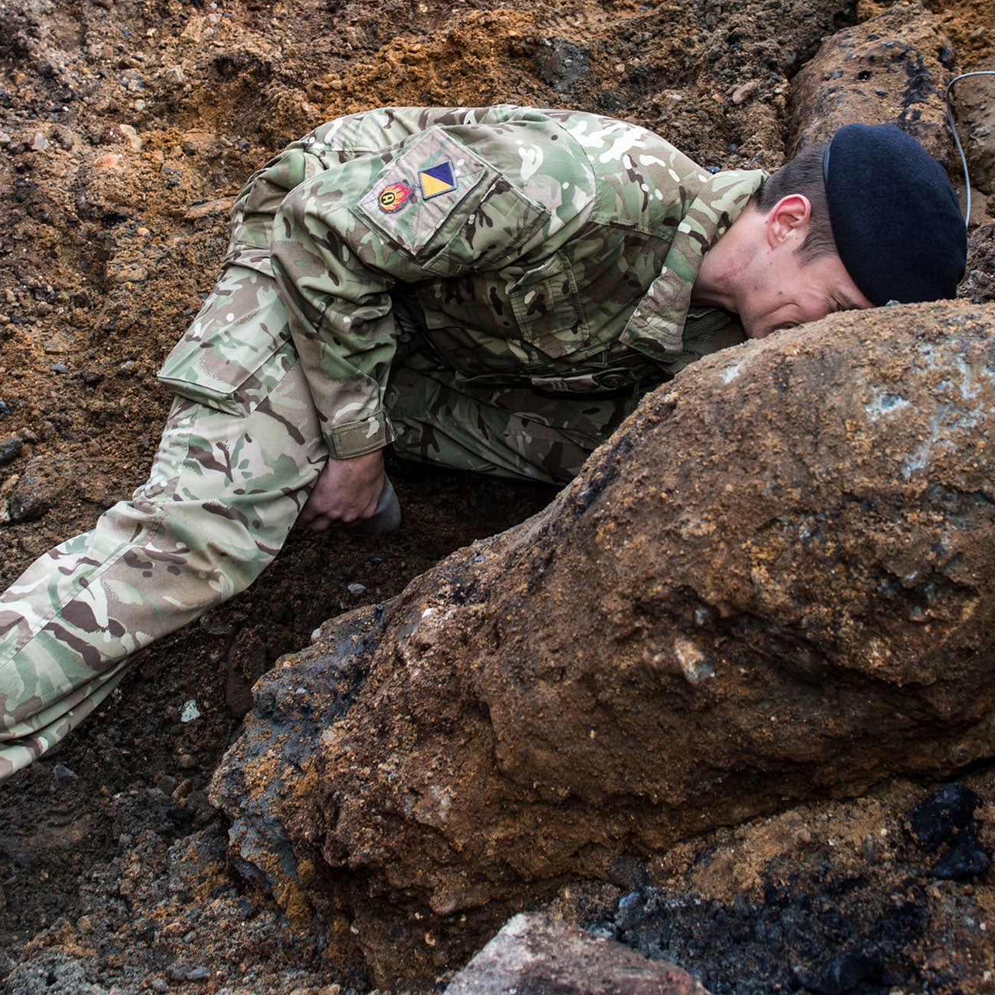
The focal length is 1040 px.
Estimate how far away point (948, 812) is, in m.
1.321
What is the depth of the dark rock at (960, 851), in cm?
127.3
